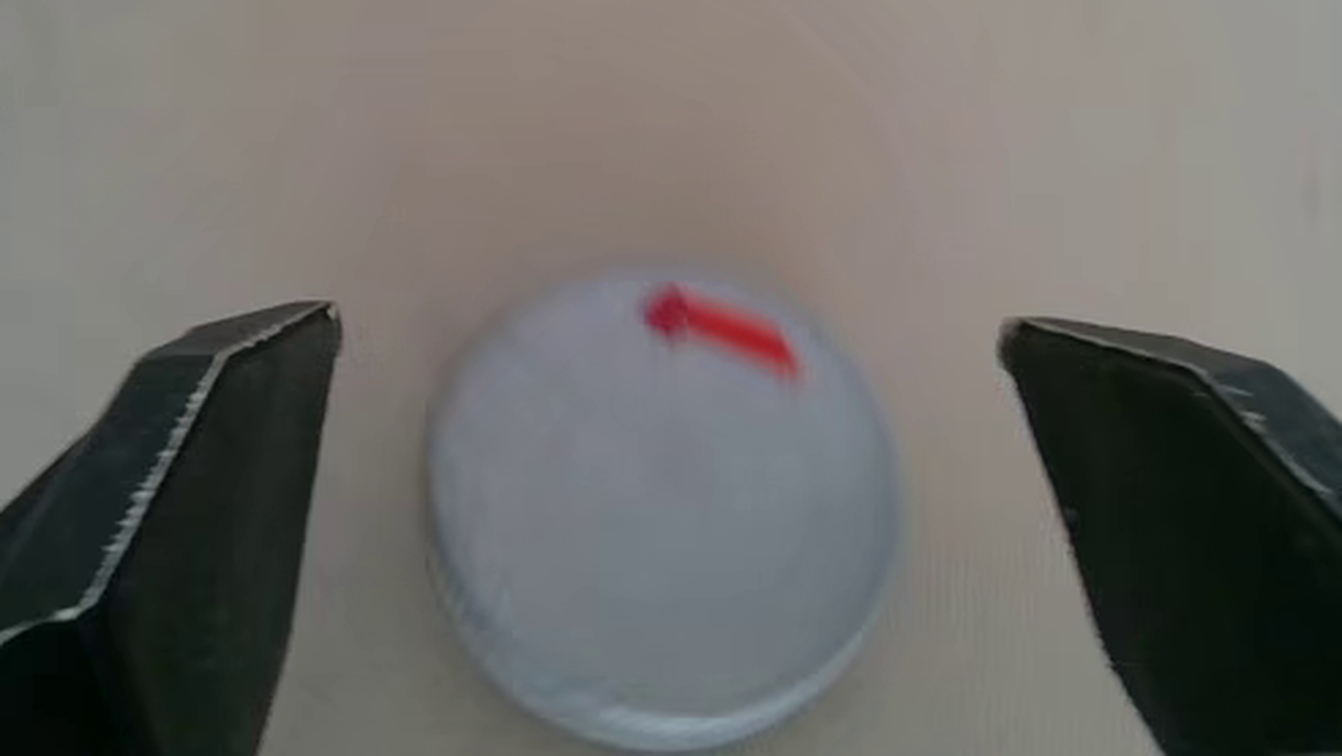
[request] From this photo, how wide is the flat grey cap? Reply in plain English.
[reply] A gripper closing on the flat grey cap needs an opening of about 5.0 cm.
